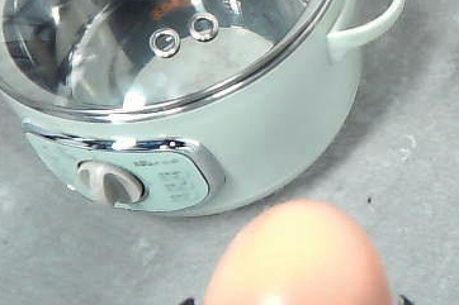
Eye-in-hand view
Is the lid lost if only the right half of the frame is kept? yes
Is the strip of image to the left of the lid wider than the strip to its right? no
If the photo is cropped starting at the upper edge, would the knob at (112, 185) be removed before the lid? no
